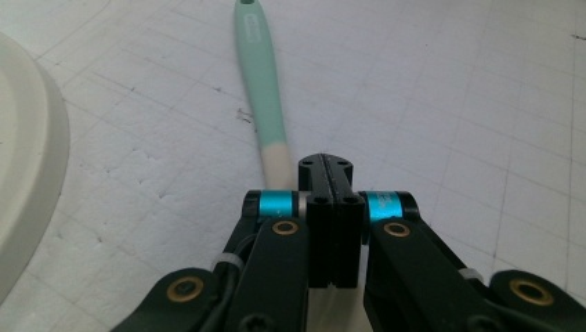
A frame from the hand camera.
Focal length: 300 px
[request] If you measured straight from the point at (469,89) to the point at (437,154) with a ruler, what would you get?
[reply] Roughly 1.8 in in a straight line.
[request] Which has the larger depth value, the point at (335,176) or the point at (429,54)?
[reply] Looks like the point at (429,54).
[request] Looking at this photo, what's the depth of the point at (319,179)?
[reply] Approximately 3.4 in.
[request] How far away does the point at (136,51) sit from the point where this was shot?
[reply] I'd say 6.1 in.
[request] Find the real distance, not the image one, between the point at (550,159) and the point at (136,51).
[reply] Straight line: 7.9 in.
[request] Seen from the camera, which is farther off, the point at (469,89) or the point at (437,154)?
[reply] The point at (469,89), it's more distant.
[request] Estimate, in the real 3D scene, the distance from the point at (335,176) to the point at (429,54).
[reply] Around 4.5 in.
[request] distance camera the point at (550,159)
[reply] 5.0 in from the camera.
